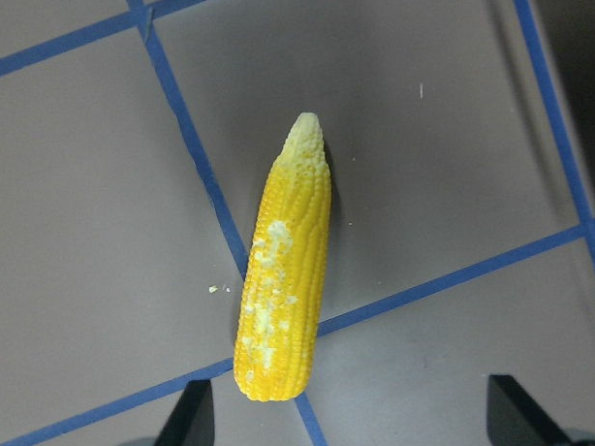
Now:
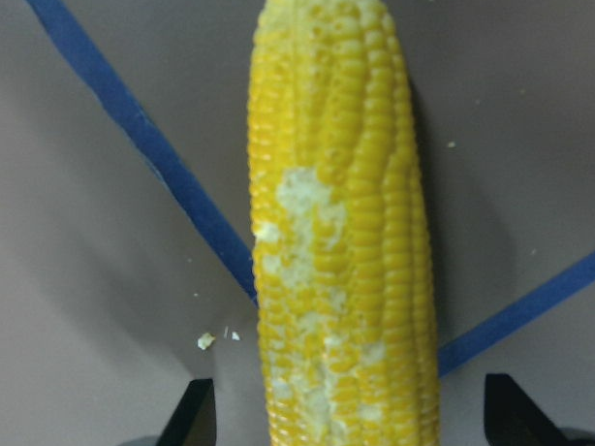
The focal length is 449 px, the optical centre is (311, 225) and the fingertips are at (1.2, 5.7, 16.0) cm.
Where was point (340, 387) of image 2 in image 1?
[274, 311]
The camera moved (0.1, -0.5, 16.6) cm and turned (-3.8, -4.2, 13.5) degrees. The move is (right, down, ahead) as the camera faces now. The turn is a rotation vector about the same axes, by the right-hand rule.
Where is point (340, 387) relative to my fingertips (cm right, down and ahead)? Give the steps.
Same point in image 1: (274, 311)
Lens distortion: small
Corrected for the turn = (274, 311) rotated by (3.8, 4.2, -13.5) degrees = (324, 283)
Shift in y = 283 - 387 = -104 px
Pixels from centre = 283 - 225 = 58 px
Depth = (focal length * move down - pixels from centre * move ahead) / shift = (449 * (-0.5) - 58 * 16.6) / (-104) = (-224.5 - 962.8) / (-104) = -1187.3 / (-104) = 11.4 cm
Right of the camera = (x - centre x) * depth / focal length = (340 - 311) * 11.4 / 449 = 0.7 cm
Down from the camera = (y - centre y) * depth / focal length = (387 - 225) * 11.4 / 449 = 4.1 cm
Offset = (right, down, depth) - fingertips = (0.7, 4.1, 11.4) - (1.2, 5.7, 16.0) = (-0.5, -1.6, -4.6) cm
Is that point where the fingertips would close? no
